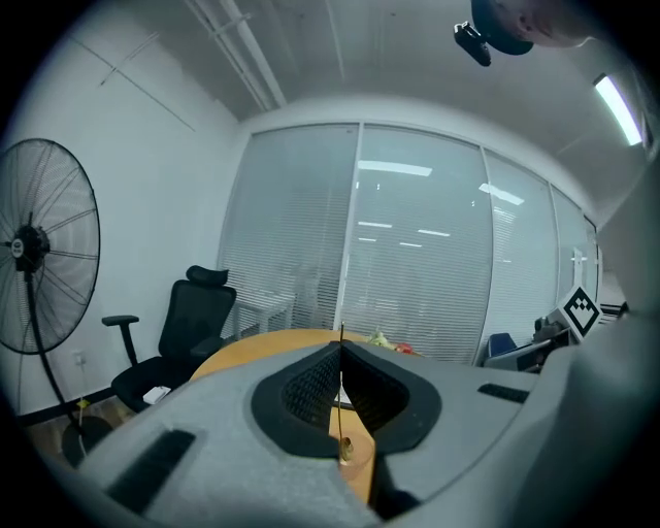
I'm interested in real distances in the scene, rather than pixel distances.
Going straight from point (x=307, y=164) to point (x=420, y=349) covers 61.1 inches.
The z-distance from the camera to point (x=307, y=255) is 41.1 inches.
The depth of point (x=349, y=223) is 39.1 inches.
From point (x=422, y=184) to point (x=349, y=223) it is 23.6 inches.
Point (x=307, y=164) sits 42.3 inches from the camera.
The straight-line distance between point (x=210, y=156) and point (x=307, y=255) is 48.7 inches.
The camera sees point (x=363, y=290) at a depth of 37.9 inches.
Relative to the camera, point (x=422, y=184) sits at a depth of 36.7 inches.
